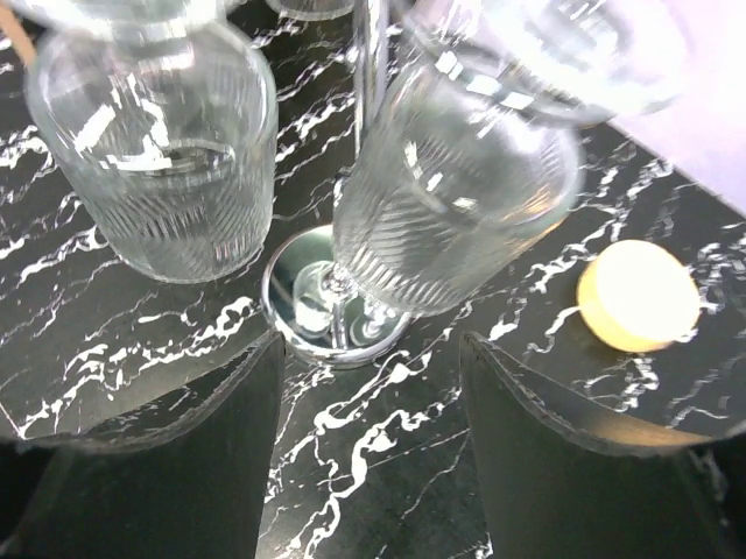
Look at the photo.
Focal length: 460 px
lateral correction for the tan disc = 10 inches right
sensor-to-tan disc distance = 17 inches
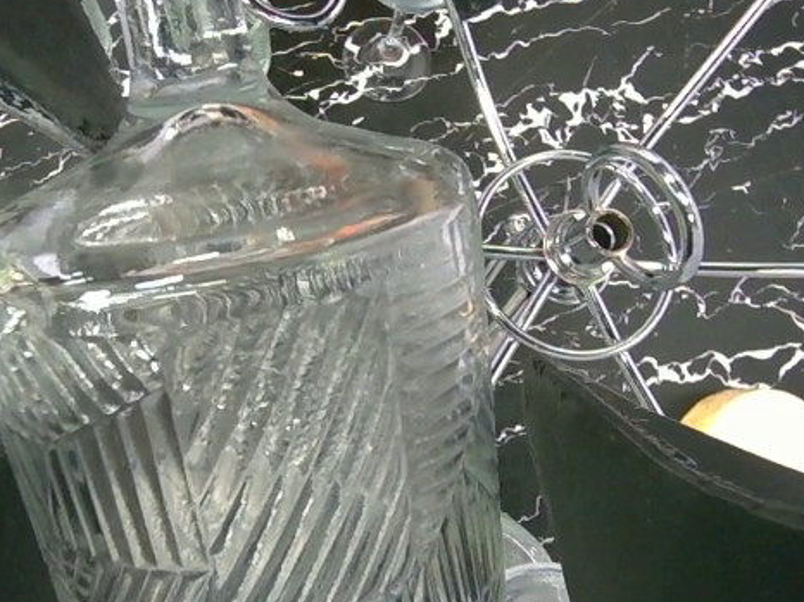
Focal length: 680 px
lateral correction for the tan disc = 12 inches right
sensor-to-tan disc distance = 18 inches
